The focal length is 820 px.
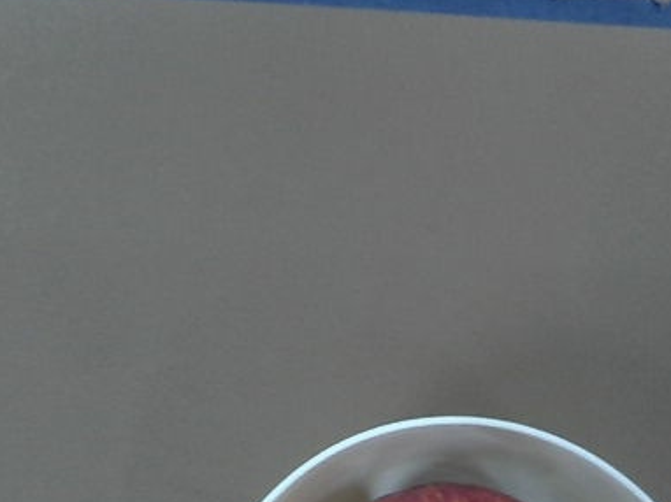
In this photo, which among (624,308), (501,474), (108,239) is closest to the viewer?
(501,474)

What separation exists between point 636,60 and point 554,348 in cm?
9.1

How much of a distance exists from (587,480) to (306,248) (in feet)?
0.338

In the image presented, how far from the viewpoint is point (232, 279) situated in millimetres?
243

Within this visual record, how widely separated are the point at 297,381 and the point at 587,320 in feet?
0.280

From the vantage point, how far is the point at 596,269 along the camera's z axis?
23.0cm

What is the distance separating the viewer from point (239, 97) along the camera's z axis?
0.253 meters

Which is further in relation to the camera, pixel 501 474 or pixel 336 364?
pixel 336 364

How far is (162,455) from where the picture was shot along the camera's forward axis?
0.237m

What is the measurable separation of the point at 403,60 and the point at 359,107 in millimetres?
20

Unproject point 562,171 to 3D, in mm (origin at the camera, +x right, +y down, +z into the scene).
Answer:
(67, -24, 237)

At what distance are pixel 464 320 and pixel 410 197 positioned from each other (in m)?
0.040

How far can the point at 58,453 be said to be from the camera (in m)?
0.241

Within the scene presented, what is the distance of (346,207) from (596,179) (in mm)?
74

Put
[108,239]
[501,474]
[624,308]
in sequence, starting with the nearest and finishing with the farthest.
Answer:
[501,474] < [624,308] < [108,239]

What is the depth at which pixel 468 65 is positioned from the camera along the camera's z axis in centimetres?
24.6

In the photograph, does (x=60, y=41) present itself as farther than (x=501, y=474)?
Yes

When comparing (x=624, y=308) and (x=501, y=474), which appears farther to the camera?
(x=624, y=308)

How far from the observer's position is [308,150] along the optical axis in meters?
0.247

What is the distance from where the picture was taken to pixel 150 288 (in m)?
0.246

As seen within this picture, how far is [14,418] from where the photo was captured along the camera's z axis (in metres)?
0.244

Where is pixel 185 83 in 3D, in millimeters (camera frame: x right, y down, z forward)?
(-45, -51, 255)

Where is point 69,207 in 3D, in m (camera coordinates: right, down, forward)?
(-0.079, -0.013, 0.253)
